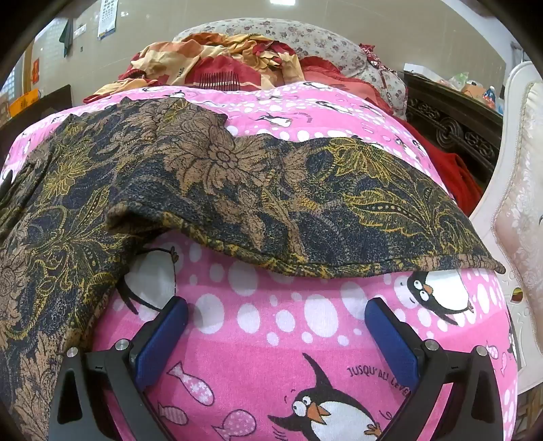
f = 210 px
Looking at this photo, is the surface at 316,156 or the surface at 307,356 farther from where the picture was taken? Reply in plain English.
The surface at 316,156 is further away.
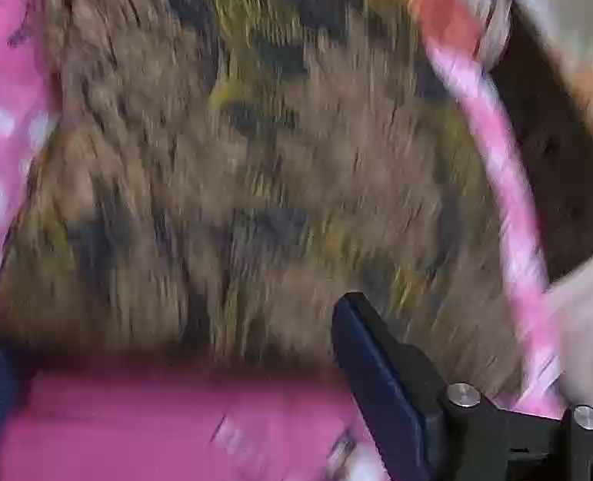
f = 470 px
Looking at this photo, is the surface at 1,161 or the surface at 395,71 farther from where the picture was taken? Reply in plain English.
The surface at 395,71 is further away.
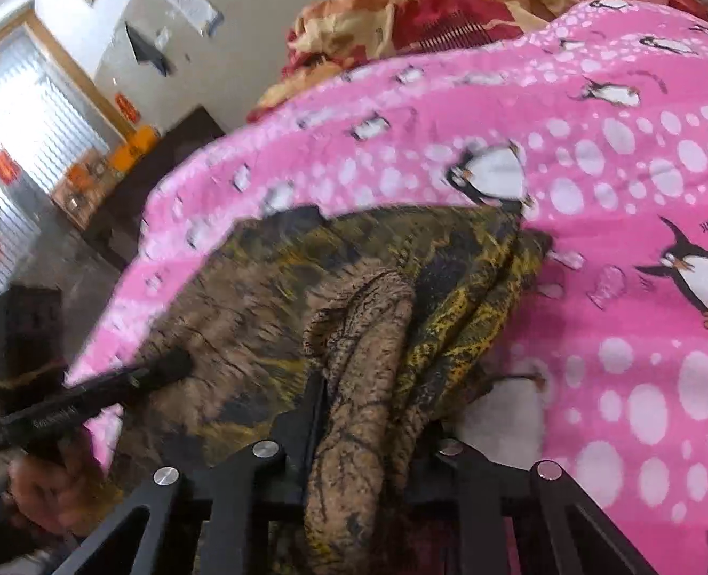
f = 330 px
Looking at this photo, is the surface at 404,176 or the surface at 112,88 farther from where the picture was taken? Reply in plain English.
The surface at 112,88 is further away.
